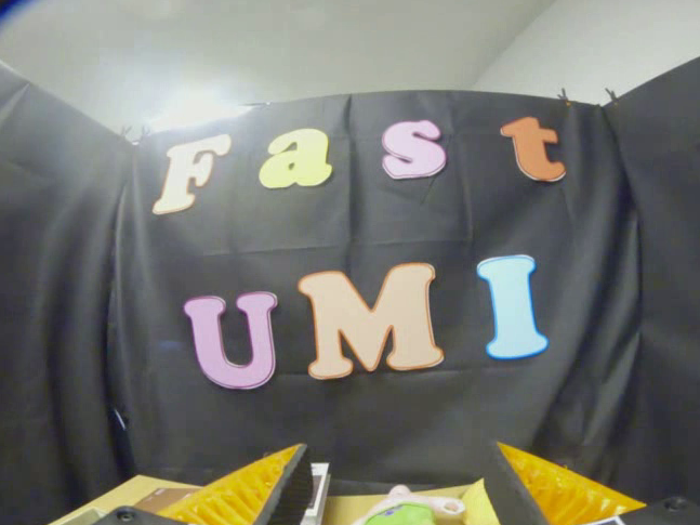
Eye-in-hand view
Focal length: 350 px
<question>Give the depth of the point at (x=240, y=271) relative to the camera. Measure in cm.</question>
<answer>~109.3 cm</answer>
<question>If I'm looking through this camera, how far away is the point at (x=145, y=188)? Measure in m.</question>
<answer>~1.262 m</answer>
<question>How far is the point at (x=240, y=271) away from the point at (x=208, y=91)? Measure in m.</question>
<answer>~2.570 m</answer>
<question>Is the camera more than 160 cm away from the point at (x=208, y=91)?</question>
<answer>yes</answer>
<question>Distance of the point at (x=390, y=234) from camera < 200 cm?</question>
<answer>yes</answer>
